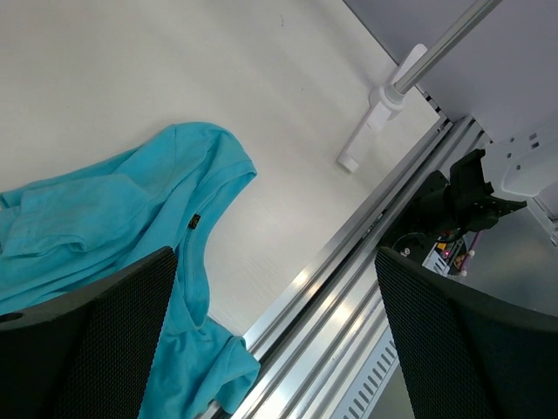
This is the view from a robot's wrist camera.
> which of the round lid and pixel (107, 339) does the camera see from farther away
not found
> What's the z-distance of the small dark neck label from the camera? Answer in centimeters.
35.9
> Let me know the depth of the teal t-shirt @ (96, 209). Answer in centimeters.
27.7
